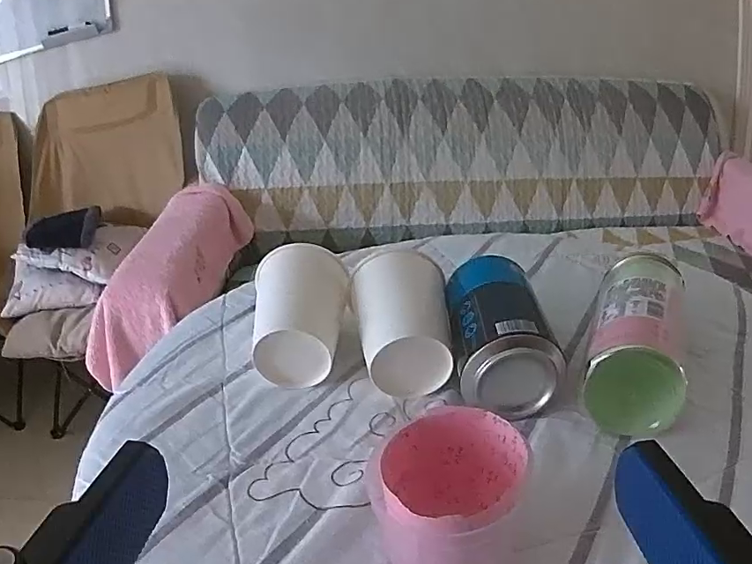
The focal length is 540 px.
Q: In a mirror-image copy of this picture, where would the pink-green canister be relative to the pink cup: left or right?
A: left
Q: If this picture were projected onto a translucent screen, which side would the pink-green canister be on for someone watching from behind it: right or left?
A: left
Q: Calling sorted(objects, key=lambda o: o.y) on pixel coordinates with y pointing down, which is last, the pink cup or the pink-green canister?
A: the pink cup
